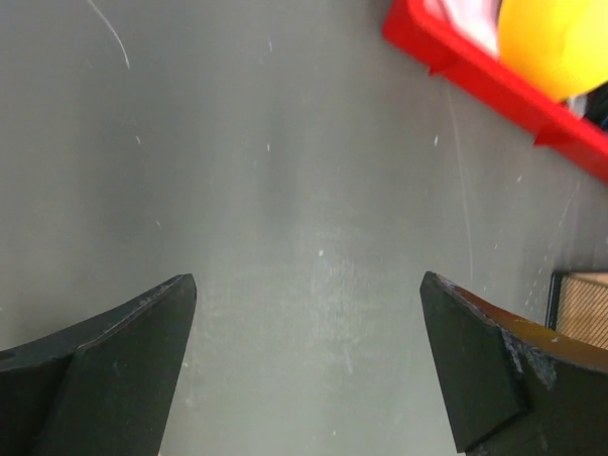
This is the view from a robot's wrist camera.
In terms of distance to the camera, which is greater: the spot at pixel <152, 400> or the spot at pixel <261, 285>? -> The spot at pixel <261, 285>
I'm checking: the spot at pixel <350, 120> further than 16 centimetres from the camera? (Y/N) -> Y
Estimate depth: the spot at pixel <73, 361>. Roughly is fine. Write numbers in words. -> Seven centimetres
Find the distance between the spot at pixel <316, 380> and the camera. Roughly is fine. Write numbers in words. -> Thirty-eight centimetres
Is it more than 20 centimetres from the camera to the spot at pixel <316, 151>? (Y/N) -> Y
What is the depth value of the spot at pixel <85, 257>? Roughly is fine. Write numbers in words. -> Thirty-one centimetres
